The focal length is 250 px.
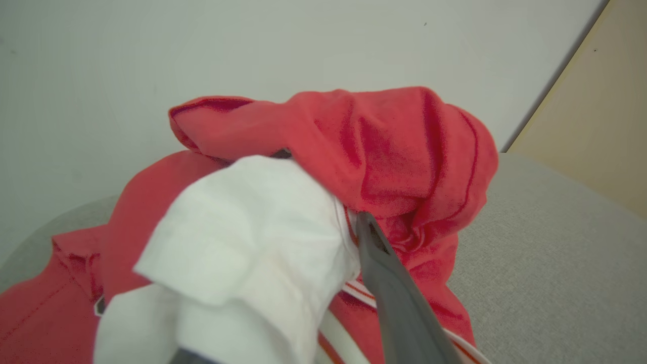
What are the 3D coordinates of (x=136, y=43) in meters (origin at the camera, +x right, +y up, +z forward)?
(-0.186, 0.160, 0.236)

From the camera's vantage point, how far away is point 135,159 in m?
0.305

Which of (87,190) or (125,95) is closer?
(125,95)

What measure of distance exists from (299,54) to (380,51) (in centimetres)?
14.1

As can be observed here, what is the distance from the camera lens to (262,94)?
33.5 centimetres

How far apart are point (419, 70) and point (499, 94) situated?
1.180 ft

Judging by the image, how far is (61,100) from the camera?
232 mm

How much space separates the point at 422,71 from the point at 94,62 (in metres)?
0.485

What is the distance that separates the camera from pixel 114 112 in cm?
26.3

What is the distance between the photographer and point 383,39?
372 mm

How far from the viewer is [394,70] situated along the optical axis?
42.0 centimetres

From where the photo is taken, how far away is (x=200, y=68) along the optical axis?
0.916 feet

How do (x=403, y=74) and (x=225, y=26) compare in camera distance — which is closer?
(x=225, y=26)

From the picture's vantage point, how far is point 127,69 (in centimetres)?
24.5

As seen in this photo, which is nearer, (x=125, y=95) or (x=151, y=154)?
(x=125, y=95)

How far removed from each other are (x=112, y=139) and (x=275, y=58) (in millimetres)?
218

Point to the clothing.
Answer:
[383,142]

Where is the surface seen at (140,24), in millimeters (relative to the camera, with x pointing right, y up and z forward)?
(-177, 174, 228)
